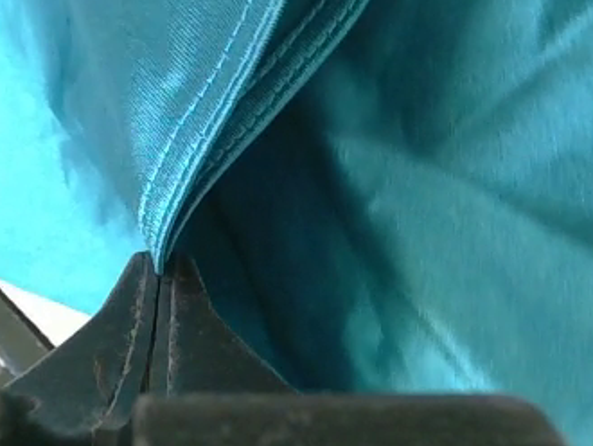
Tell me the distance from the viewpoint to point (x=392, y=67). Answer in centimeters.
15.5 centimeters
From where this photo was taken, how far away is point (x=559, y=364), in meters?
0.167 meters
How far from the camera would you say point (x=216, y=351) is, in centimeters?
9.2 centimeters
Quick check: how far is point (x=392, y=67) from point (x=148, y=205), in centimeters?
6.1 centimeters
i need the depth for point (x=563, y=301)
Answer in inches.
6.3 inches
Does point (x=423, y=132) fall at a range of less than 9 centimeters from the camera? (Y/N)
N
